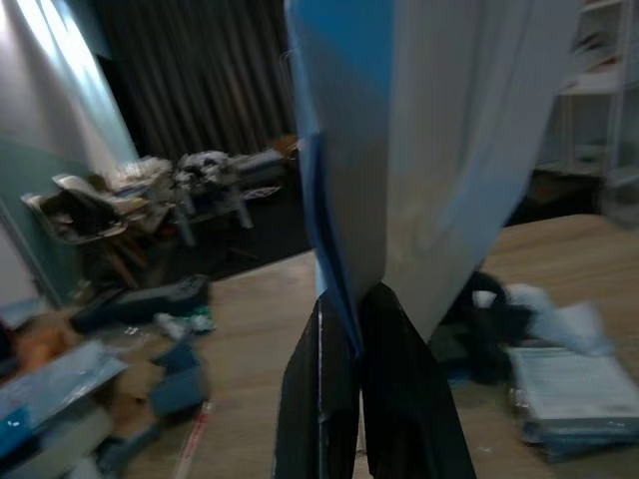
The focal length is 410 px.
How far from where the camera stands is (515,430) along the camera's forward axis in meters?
0.276

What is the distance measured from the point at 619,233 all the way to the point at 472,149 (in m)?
0.437

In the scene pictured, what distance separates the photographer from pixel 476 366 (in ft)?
1.021

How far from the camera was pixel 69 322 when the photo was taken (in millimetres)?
581

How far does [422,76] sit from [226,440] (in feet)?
1.063

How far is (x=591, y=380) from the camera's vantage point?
10.60 inches

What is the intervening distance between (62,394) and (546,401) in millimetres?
375

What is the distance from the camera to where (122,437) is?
1.195ft

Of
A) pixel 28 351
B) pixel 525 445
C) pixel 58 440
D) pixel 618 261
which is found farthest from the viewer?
pixel 28 351

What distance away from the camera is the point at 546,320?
302 millimetres

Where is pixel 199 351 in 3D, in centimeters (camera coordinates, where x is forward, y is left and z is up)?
(47.3, 13.5, -13.1)

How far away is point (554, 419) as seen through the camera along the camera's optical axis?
252 millimetres

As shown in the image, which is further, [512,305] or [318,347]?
[512,305]

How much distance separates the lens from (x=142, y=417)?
39.3 centimetres

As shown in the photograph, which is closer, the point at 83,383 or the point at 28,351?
the point at 83,383

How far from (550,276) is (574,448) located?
8.47 inches

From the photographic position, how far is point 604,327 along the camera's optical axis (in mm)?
338

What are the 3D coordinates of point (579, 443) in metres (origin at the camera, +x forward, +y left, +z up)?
(0.243, -0.157, -0.121)

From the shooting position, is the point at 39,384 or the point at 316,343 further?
the point at 39,384

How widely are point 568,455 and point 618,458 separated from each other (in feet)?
0.083

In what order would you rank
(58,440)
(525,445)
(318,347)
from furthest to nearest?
(58,440) > (525,445) > (318,347)

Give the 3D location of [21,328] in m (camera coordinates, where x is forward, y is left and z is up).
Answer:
(0.637, 0.457, -0.139)

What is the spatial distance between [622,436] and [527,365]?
0.065m
